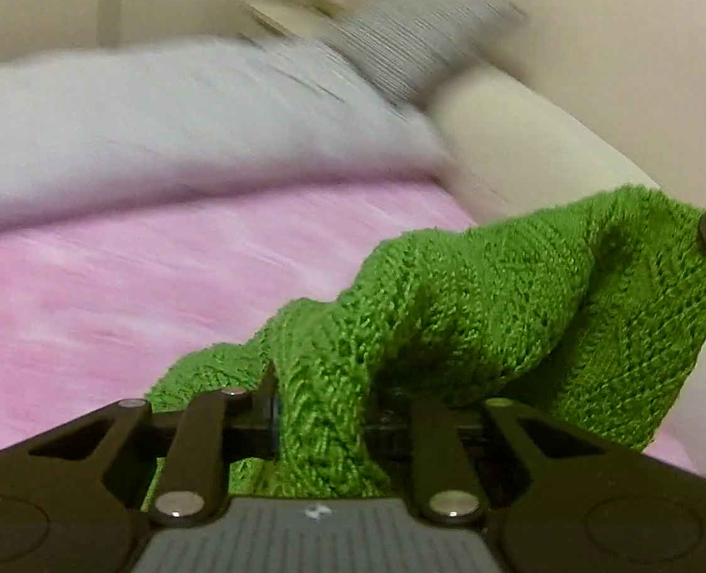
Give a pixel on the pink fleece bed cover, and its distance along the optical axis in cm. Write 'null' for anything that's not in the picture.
[44, 295], 54.7 centimeters
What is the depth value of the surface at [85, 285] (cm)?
58.4 centimeters
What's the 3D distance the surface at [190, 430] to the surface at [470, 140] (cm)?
100.7 centimeters
